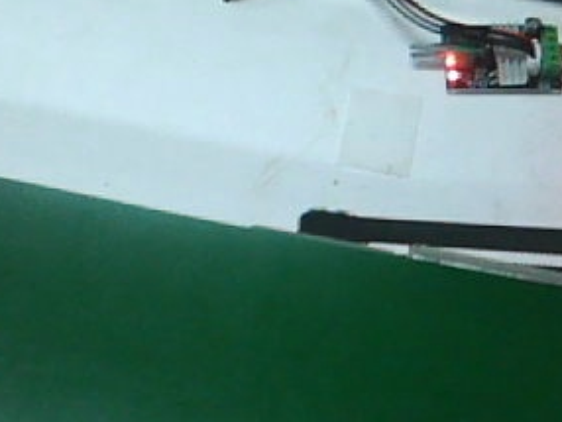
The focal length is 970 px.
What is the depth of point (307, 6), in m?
0.426
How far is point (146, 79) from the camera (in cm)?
40.8
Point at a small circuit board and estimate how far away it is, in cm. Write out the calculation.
Location: (504, 57)
Opposite edges: (411, 56), (561, 56)
Apparent size = 561 - 411 = 150 px
Actual size: about 6.2 cm
Distance from the camera = focal length * actual size / apparent size = 970 * 6.2 / 150 = 40.1 cm
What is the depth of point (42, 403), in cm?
27.3
